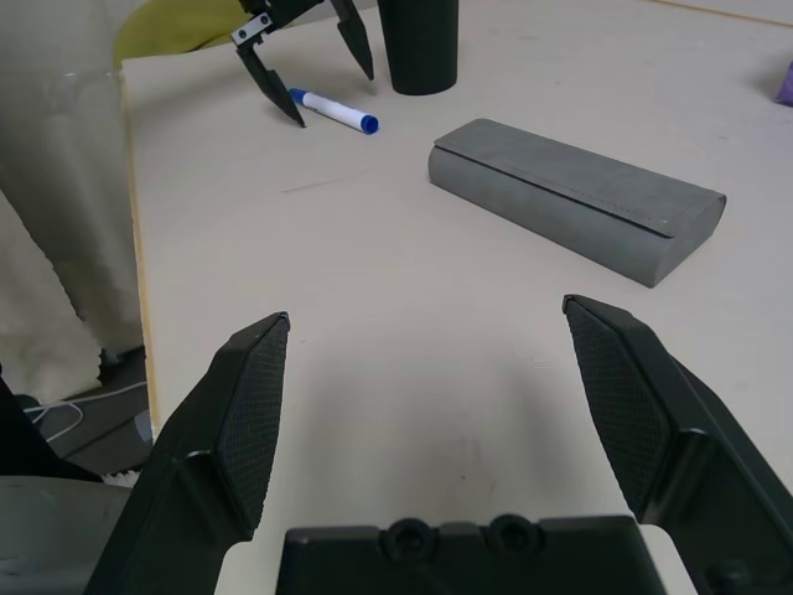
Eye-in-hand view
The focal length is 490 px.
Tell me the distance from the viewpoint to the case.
252 mm
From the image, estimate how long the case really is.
165 mm
